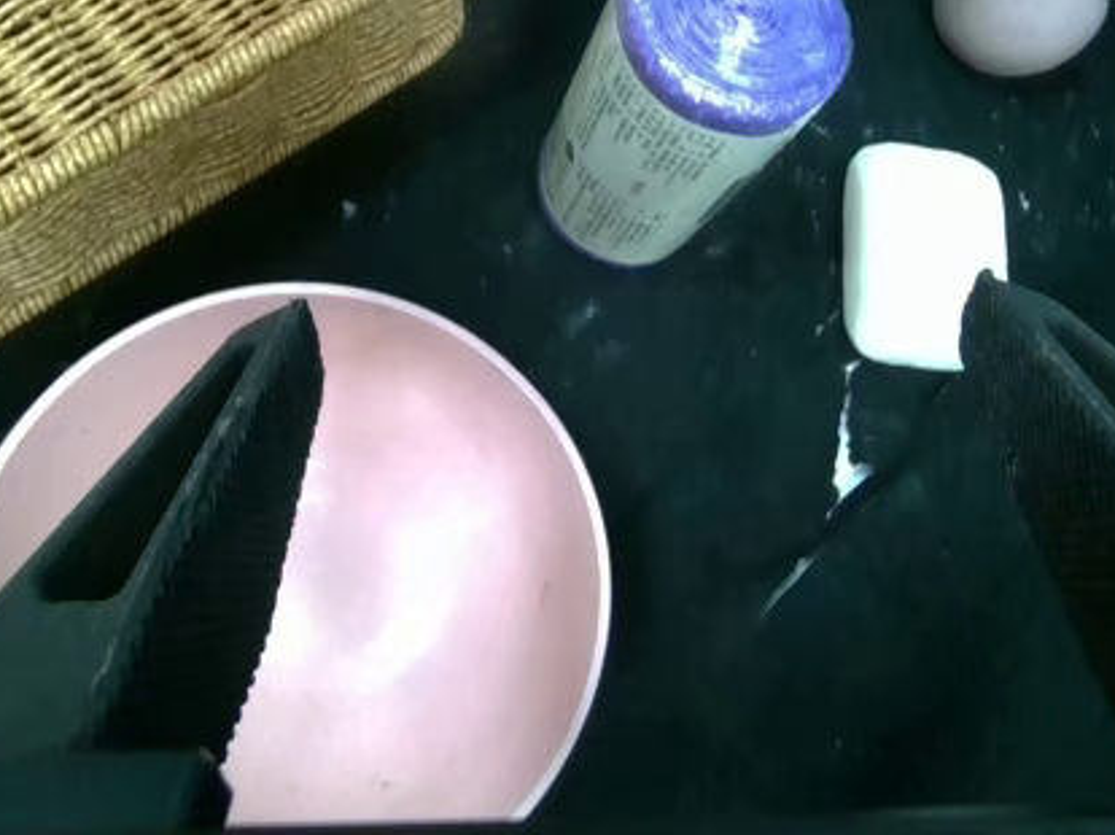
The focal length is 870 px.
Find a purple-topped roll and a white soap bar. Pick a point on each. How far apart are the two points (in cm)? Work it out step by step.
Purple-topped roll: pixel (715, 63), depth ≈ 21.4 cm
White soap bar: pixel (925, 211), depth ≈ 33.1 cm
Gap across the image ≈ 10.1 cm
Depth gap = 33.1 − 21.4 = 11.7 cm
Straight-line distance = √(gap across the image² + depth gap²) = √(10.1² + 11.7²) = 15.5 cm
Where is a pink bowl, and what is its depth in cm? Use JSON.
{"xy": [434, 650], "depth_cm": 26.7}
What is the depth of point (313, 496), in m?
0.274
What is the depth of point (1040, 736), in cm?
31.1
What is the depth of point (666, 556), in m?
0.296
